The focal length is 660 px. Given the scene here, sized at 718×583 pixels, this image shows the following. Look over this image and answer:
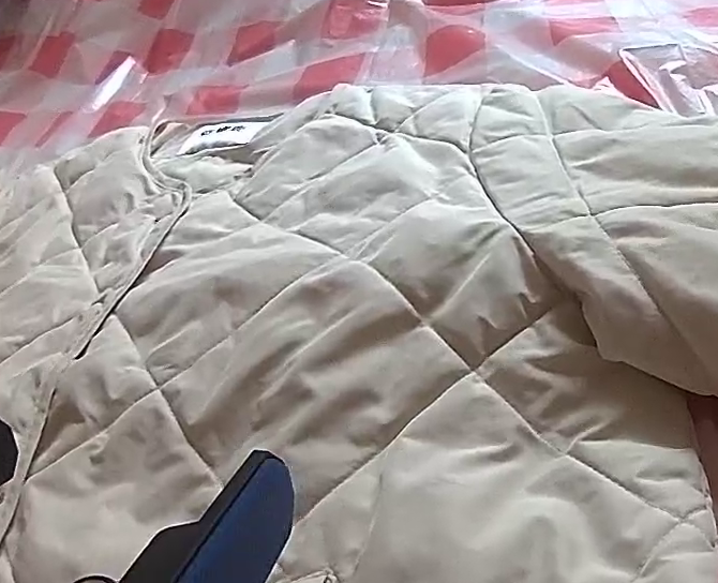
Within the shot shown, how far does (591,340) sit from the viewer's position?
222 mm

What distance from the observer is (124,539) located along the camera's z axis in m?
0.220

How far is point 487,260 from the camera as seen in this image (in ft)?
0.821

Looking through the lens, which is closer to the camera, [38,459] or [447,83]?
[38,459]

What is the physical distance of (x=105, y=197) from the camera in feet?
1.396

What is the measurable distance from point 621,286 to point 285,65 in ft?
1.495

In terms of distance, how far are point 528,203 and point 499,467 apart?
121 millimetres

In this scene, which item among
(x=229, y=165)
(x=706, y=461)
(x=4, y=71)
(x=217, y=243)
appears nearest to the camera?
(x=706, y=461)

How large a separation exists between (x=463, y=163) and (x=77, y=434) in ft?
0.727

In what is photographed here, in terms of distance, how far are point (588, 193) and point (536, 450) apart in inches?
4.63

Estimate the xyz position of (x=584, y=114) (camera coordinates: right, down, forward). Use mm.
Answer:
(121, -98, 339)

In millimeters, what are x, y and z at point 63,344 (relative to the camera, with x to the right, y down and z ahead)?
(-149, 26, 304)

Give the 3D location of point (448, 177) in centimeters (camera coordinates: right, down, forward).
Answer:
(4.2, -5.5, 31.5)

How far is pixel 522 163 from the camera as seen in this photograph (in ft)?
0.994

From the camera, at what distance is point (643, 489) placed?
178 millimetres

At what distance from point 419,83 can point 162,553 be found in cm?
44.5

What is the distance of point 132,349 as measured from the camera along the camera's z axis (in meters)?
0.285

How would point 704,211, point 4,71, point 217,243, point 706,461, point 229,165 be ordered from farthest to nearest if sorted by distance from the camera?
point 4,71
point 229,165
point 217,243
point 704,211
point 706,461

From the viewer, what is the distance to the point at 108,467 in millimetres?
244

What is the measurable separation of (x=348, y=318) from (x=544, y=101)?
0.194 meters

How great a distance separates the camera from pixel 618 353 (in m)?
0.208

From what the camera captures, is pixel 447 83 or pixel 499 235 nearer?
pixel 499 235
